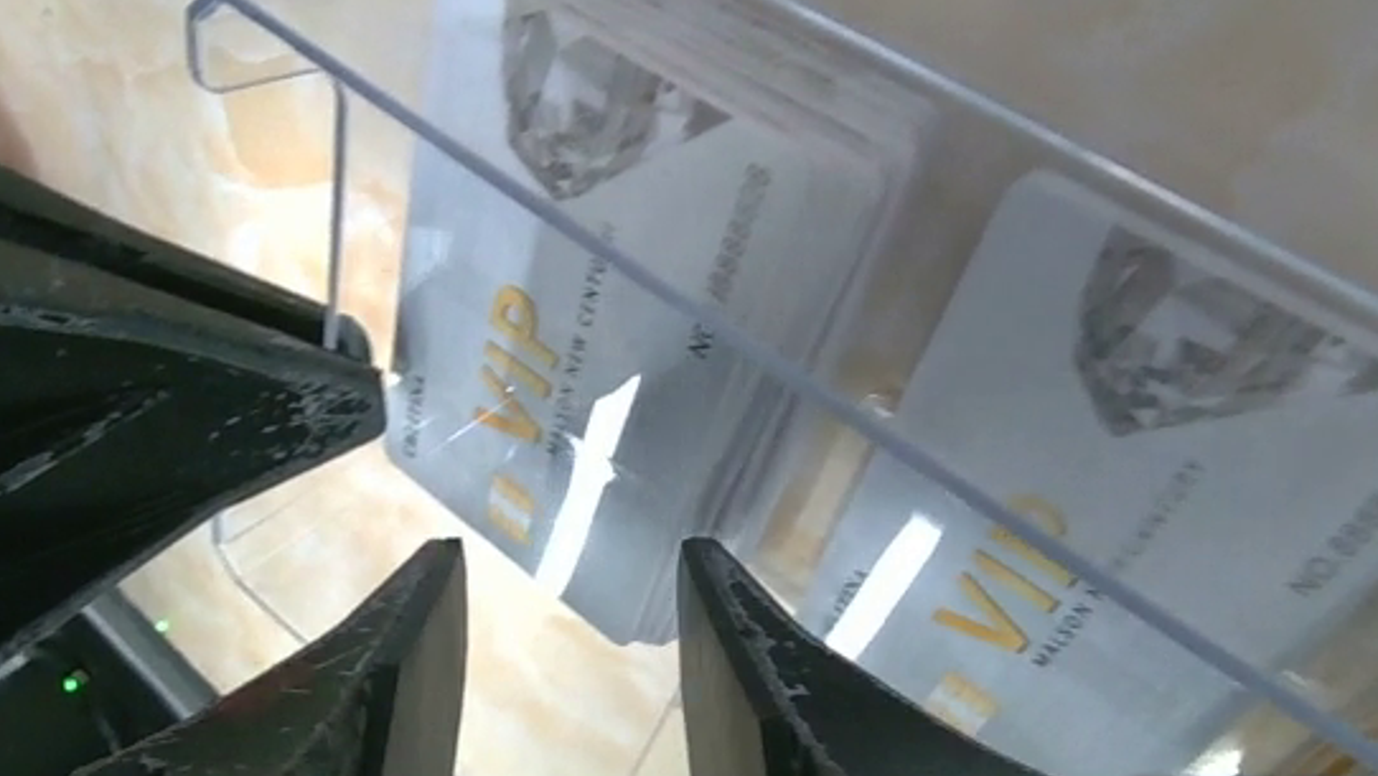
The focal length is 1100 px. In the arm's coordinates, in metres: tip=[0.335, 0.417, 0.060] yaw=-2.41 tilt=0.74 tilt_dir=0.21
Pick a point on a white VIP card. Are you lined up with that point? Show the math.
White VIP card: pixel (1224, 441)
Spot straight below the gripper: (616, 521)
Offset right in the picture ≈ 0.068 m
Offset up in the picture ≈ 0.031 m
Picture right, in the arm's axes = (cos(yaw), sin(yaw)) = (cos(-2.41), sin(-2.41)) = (-0.744, -0.668)
Picture up, in the arm's axes = (-sin(yaw), cos(yaw)) = (0.668, -0.744)
Move = offset right · picture right + offset up · picture up = 0.068 · (-0.744, -0.668) + 0.031 · (0.668, -0.744) = (-0.030, -0.068) m
Target = tip + move = (0.335, 0.417) + (-0.030, -0.068) = (0.305, 0.349) m
Length of the move = √((-0.030)² + (-0.068)²) = 0.074 m
Lined up (within 0.02 m)? 0.074 ≥ 0.02, so no
